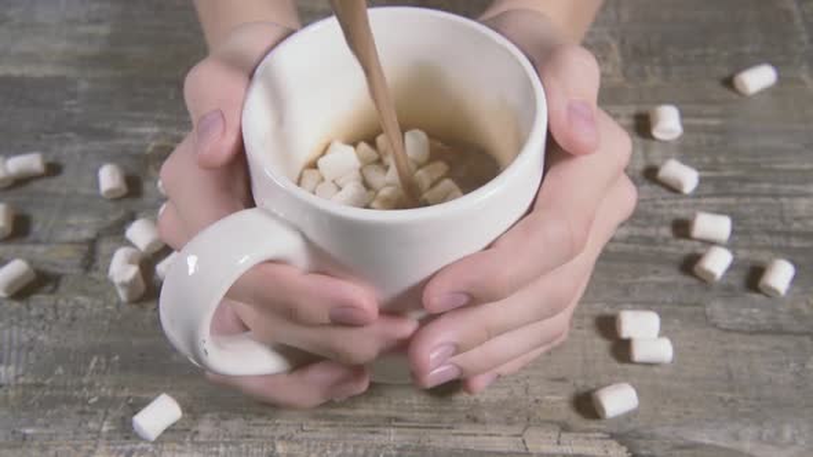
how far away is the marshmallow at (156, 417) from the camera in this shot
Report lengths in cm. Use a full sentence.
The marshmallow at (156, 417) sits 42.5 cm from the camera.
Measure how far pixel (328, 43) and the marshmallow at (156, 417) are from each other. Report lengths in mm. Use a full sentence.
The vector from pixel (328, 43) to the marshmallow at (156, 417) has a length of 135 mm.
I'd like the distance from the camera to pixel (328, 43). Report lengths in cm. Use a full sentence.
In this image, the depth of pixel (328, 43) is roughly 38.9 cm.
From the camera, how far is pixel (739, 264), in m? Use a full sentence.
The distance between the lens and pixel (739, 264) is 0.471 m.
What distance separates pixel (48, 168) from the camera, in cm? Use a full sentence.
Pixel (48, 168) appears at a camera distance of 51.1 cm.
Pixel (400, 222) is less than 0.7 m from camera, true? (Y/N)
Y
